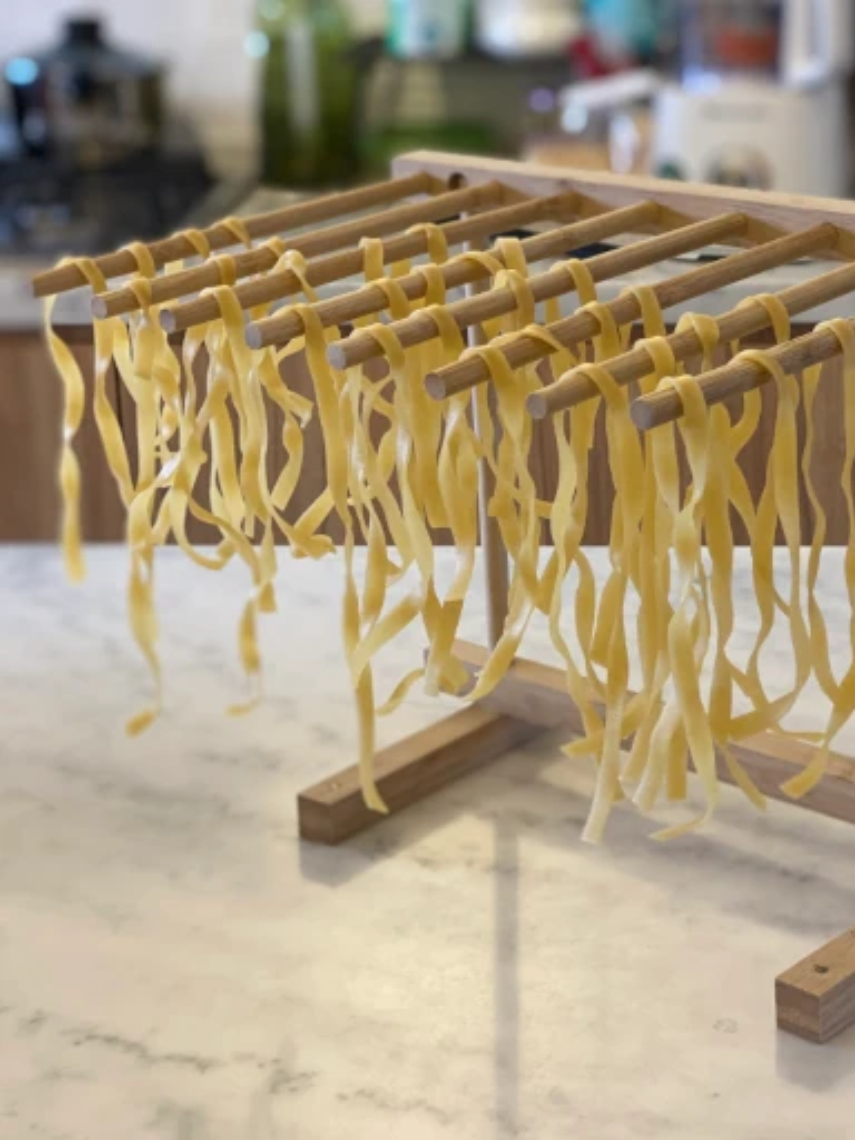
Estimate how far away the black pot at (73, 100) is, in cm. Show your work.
Opposite edges: (4, 75), (162, 75)
Physical size ≈ 22.3 cm
Size in pixels = 162 - 4 = 158 px
Focal length ≈ 2060 px
Distance from the camera = focal length × physical size / size in pixels = 2060 × 22.3 / 158 = 290.7 cm
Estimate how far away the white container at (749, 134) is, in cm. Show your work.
Opposite edges: (654, 126), (846, 139)
Physical size ≈ 24.3 cm
Size in pixels = √((846 - 654)² + (139 - 126)²) = 192 px
Distance from the camera = focal length × physical size / size in pixels = 2060 × 24.3 / 192 = 260.7 cm
